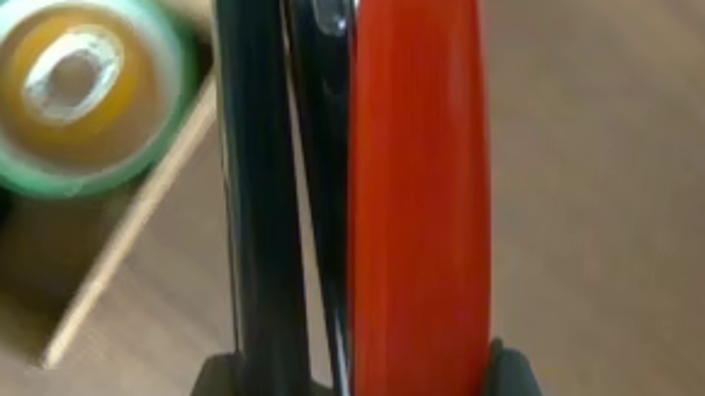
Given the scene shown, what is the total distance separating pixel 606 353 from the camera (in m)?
0.437

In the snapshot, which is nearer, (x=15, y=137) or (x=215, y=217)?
(x=15, y=137)

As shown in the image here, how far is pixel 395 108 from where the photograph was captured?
0.242 feet

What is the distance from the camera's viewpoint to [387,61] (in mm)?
73

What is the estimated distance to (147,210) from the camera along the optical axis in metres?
0.345

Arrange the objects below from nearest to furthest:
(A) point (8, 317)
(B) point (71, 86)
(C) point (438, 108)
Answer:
(C) point (438, 108) → (A) point (8, 317) → (B) point (71, 86)

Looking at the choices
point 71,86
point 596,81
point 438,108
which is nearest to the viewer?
point 438,108

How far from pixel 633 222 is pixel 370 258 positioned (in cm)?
39.4

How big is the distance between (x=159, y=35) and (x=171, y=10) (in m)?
0.019

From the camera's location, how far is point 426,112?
0.245 ft

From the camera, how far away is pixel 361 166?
0.074 metres

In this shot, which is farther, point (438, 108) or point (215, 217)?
point (215, 217)

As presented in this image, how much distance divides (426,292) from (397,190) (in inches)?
0.40

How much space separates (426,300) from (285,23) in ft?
0.102

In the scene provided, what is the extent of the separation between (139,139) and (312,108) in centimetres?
28.7

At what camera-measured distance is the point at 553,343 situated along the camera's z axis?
16.82 inches

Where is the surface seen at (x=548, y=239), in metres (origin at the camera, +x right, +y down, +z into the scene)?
(0.104, 0.021, 0.424)

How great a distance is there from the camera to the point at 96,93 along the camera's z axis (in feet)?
1.148

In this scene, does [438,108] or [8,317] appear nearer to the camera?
[438,108]

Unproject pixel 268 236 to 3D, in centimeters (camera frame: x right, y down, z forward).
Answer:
(-0.8, 0.4, 8.0)

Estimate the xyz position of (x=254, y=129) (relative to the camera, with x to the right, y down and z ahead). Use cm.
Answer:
(-1.0, -0.7, 7.9)

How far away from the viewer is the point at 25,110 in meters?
0.331

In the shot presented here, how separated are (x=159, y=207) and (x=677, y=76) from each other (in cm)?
29.3
